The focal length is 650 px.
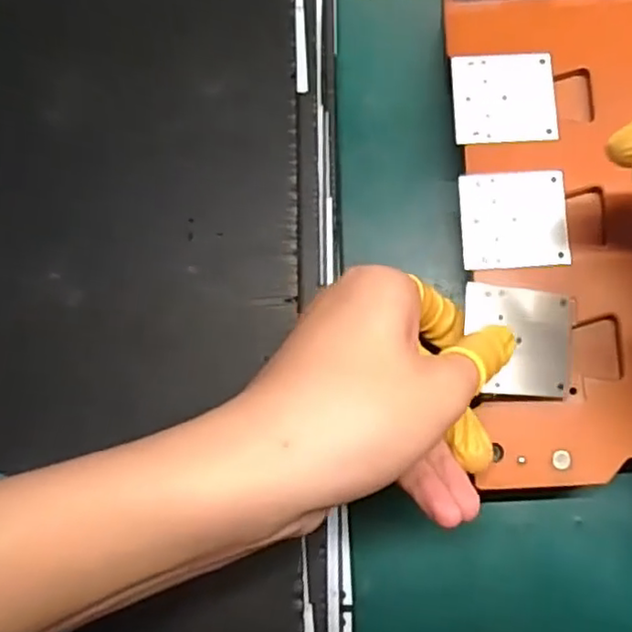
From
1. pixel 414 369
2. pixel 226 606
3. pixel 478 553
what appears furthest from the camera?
pixel 478 553

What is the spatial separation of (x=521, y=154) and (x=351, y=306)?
130mm

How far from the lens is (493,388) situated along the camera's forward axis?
0.256 metres

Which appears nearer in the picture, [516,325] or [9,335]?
[516,325]

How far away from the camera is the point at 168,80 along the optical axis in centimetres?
30.0

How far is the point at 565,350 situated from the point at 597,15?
6.55 inches

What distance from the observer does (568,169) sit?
0.917 ft

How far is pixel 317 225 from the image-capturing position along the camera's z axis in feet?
0.966

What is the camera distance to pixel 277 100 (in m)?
0.292

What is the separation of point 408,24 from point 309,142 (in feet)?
0.365

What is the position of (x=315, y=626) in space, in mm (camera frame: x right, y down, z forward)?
(3, 122, 259)

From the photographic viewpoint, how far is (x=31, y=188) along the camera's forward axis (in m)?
0.300

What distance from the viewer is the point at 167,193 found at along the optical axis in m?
0.290

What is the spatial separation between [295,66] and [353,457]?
0.624 feet

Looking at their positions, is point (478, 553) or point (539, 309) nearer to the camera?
point (539, 309)

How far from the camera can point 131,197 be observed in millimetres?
292

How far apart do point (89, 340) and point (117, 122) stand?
0.094m

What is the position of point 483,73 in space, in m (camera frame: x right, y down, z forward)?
(0.081, -0.114, 0.295)

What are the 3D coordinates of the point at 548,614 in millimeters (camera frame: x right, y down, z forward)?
(105, 133, 275)

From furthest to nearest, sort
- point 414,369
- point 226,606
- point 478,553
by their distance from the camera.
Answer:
point 478,553 → point 226,606 → point 414,369

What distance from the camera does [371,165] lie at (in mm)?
333

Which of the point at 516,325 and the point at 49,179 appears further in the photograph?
the point at 49,179

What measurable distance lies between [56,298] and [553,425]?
0.215 meters
